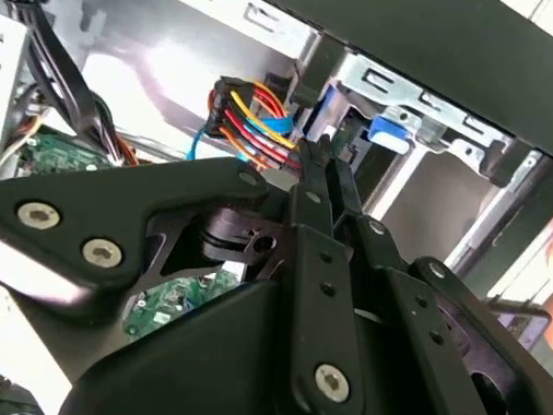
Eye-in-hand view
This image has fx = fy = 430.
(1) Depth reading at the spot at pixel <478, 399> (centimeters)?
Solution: 7
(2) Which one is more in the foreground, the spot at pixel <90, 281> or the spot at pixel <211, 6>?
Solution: spot at pixel <90, 281>
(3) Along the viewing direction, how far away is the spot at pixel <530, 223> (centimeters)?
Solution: 19
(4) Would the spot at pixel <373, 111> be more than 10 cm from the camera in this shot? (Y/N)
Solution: Y
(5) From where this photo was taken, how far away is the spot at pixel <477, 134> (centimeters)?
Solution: 17
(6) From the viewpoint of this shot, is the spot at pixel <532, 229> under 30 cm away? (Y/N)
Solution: Y
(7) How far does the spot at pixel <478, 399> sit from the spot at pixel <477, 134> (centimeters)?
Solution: 12
